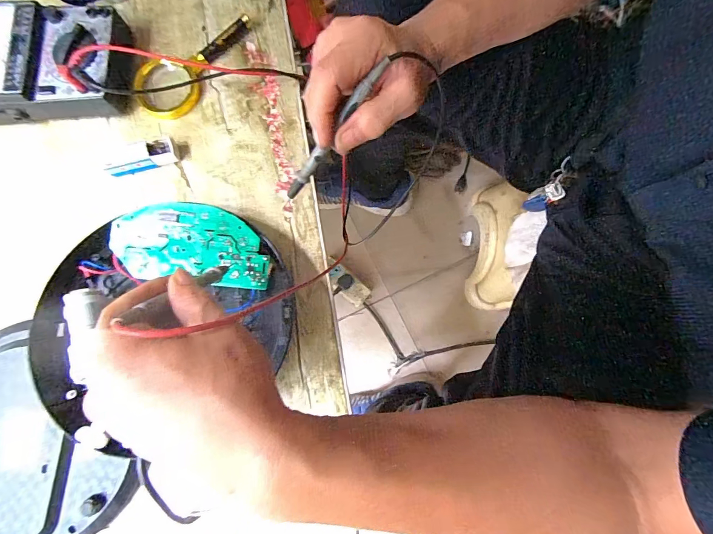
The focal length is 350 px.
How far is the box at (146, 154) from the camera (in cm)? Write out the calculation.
Edge pixels: (103, 166), (175, 148)
Actual span ≈ 7.9 cm
Span in the image = sqrt((175 - 103)^2 + (166 - 148)^2) = 74 px
Depth = focal length * actual span / span in the image = 350 * 7.9 / 74 = 37.4 cm
